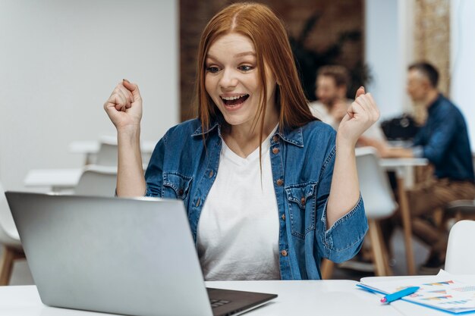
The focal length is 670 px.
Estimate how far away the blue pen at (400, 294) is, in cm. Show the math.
Edges: (380, 302), (419, 286)
Physical size across the line of sight ≈ 7.0 cm
Size in pixels = √((419 - 380)² + (302 - 286)²) = 42 px
Distance = focal length · physical size / size in pixels = 670 · 7.0 / 42 = 111.7 cm
